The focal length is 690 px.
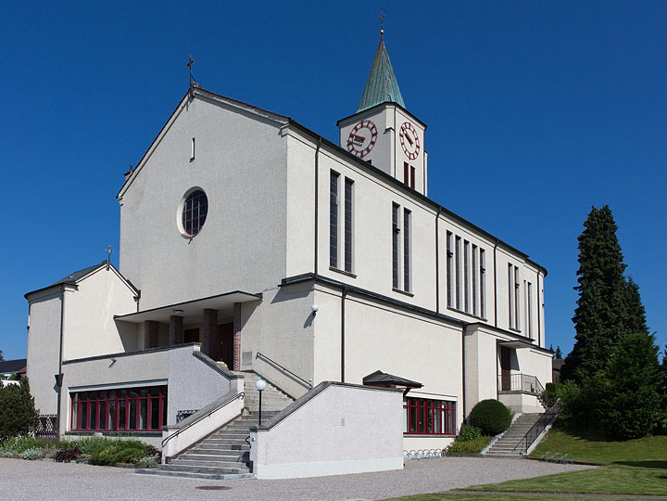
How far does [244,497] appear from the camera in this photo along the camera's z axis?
46.8 ft

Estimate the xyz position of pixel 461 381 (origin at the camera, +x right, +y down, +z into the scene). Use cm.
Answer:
(643, 657, 3446)

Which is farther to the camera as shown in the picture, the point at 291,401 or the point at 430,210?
the point at 430,210

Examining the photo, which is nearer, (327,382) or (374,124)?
(327,382)

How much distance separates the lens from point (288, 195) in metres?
27.0

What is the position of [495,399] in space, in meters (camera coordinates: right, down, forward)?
(8.33, 7.66, 35.45)

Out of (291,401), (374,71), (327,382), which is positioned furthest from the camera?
(374,71)

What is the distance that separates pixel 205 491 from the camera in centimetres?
1532

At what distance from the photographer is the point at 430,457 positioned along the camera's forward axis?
29.9 m

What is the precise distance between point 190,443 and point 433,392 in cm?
1405

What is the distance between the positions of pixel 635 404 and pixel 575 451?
3.27m

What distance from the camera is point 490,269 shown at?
42.2 m

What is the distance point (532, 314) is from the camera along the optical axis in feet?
158

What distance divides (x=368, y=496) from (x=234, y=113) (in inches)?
781

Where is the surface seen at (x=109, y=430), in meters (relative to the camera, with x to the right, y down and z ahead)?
(-9.05, 7.29, 27.66)

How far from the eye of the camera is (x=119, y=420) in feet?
90.3

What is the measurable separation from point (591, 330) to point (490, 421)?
15.8m

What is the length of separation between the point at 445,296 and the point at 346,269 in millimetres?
8806

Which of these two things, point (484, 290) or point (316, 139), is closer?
point (316, 139)

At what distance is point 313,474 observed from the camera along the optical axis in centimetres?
1960

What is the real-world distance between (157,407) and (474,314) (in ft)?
66.6

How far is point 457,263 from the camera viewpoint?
3865 cm

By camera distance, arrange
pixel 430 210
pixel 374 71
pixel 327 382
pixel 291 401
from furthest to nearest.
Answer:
1. pixel 374 71
2. pixel 430 210
3. pixel 291 401
4. pixel 327 382
